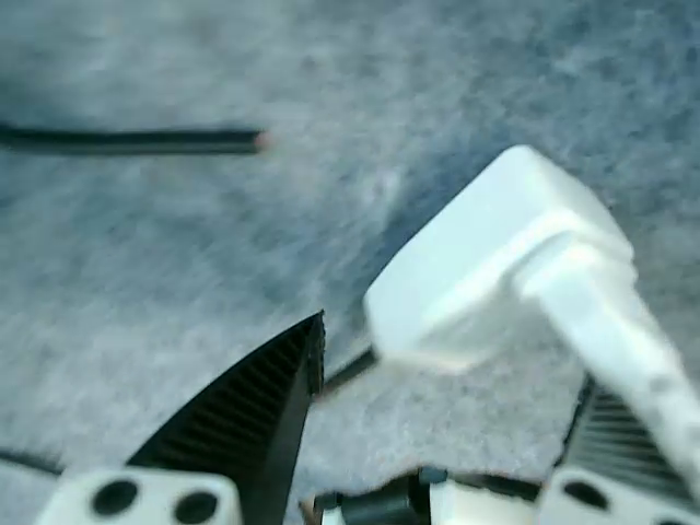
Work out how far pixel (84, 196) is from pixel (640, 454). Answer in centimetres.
13 cm

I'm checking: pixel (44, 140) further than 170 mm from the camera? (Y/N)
N

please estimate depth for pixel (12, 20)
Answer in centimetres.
11 cm

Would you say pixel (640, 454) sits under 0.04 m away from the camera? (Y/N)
N

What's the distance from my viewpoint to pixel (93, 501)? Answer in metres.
0.07 m

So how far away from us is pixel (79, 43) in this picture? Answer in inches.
4 in

